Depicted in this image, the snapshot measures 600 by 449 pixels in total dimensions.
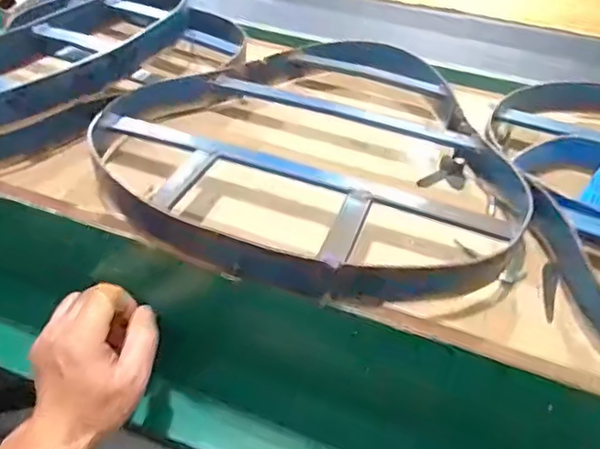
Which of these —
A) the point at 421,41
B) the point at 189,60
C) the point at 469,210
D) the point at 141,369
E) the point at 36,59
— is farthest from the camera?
the point at 421,41

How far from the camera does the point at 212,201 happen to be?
0.464m

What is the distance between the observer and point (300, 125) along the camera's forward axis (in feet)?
1.886

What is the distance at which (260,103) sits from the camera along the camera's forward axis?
588 millimetres

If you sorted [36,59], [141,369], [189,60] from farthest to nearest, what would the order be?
[189,60] → [36,59] → [141,369]

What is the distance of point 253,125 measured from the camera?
55.9 centimetres

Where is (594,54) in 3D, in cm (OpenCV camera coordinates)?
(66.9, -38.7, 129.2)

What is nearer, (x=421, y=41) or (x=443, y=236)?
(x=443, y=236)

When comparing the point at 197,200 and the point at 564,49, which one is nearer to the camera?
the point at 197,200

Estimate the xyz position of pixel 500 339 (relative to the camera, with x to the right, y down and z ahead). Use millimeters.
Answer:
(133, 76, 375)

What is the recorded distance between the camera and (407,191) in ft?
1.611

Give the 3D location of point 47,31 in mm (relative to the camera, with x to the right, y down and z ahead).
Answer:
(-249, -190, 559)

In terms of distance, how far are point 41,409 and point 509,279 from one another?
0.350 meters

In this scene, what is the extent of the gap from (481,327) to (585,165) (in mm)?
212

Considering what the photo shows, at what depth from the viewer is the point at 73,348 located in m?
0.409

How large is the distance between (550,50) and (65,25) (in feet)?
3.567

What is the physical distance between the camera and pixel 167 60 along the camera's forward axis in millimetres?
625

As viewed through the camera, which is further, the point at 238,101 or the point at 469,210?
the point at 238,101

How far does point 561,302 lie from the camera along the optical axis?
1.316 feet

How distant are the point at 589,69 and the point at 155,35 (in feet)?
3.501

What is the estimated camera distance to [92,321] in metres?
0.417

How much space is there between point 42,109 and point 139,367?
23.5 cm

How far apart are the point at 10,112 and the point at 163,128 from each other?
0.122 meters
